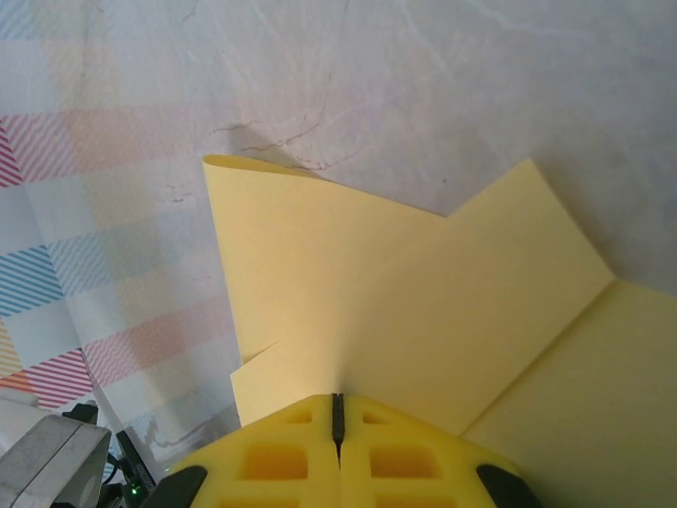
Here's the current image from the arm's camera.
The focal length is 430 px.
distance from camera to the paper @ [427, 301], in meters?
0.064 meters.

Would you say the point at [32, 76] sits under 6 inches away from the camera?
No.

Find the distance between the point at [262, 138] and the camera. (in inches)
3.5 inches.

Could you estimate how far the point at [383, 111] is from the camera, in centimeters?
6.2 centimeters.

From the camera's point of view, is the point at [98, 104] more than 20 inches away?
No.

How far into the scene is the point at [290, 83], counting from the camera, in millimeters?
76 millimeters.

